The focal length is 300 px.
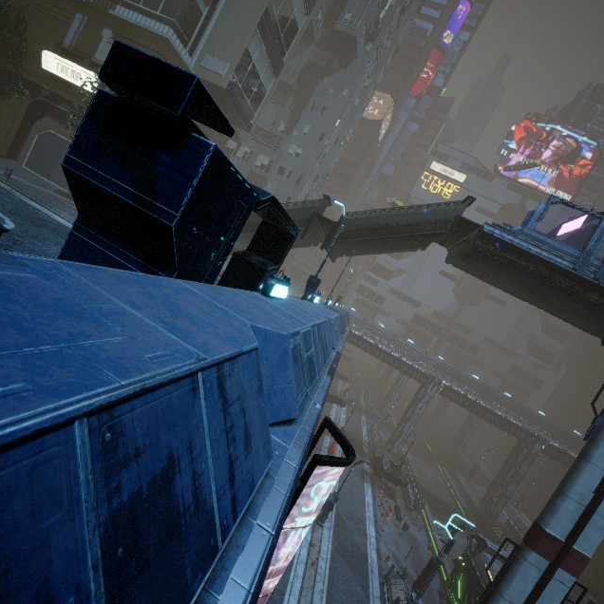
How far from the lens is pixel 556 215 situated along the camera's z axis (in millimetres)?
72898

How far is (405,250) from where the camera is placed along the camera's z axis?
66.4 feet

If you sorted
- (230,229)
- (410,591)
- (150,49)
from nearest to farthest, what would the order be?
1. (230,229)
2. (410,591)
3. (150,49)

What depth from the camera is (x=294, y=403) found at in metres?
3.34

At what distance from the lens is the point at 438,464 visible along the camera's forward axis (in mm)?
48727

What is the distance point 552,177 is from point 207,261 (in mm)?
96827

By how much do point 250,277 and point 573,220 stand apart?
1895 cm

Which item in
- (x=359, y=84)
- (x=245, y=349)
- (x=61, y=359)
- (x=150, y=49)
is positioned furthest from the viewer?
(x=359, y=84)

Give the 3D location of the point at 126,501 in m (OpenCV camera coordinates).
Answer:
(-0.56, 0.64, 0.98)

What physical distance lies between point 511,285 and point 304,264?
5204 cm

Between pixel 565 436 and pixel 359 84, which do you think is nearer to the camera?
pixel 359 84

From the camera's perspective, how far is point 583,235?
58.1 feet

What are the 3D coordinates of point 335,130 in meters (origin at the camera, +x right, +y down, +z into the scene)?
(4.24, -21.65, 38.38)

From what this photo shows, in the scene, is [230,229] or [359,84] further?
[359,84]

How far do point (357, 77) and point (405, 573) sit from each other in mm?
49016

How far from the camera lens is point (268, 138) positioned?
40.7 m

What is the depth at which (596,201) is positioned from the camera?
245 feet

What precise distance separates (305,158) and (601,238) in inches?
1260

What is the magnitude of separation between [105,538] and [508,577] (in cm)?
1996

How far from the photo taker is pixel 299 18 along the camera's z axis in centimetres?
2648

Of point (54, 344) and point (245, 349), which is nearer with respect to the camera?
point (54, 344)

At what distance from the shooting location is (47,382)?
887mm

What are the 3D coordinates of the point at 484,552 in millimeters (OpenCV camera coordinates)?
(12597, 17253, 20958)
